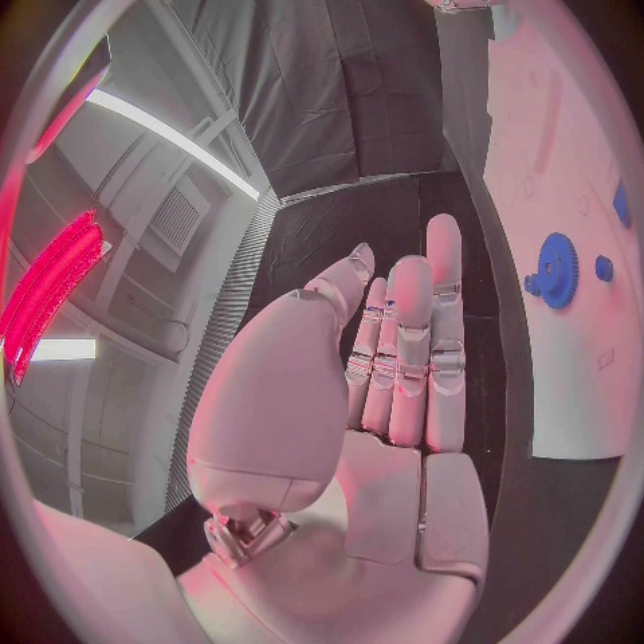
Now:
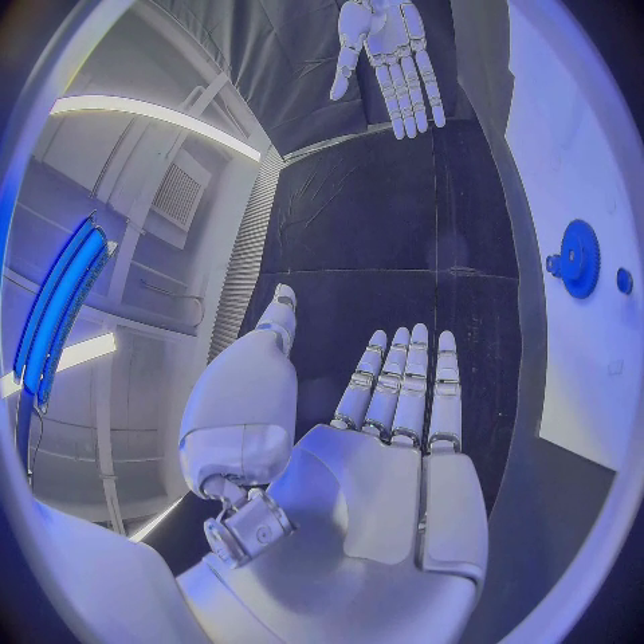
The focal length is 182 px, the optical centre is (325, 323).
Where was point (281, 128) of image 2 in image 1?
[280, 171]
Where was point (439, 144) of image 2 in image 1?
[425, 195]
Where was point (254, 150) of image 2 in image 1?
[253, 189]
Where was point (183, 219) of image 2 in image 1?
[178, 243]
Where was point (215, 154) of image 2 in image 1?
[216, 187]
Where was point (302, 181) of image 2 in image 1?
[296, 224]
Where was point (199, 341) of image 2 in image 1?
[180, 368]
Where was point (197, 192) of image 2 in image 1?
[195, 220]
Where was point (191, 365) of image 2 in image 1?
[170, 391]
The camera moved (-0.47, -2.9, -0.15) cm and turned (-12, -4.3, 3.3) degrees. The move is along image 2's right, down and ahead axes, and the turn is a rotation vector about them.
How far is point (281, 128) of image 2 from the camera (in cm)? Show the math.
In image 1: (280, 171)
Lens distortion: too large to triangulate
Depth by eye ~ 97.2 cm
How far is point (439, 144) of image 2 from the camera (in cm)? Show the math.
In image 1: (425, 195)
Lens distortion: too large to triangulate
Depth by eye ~ 68.1 cm
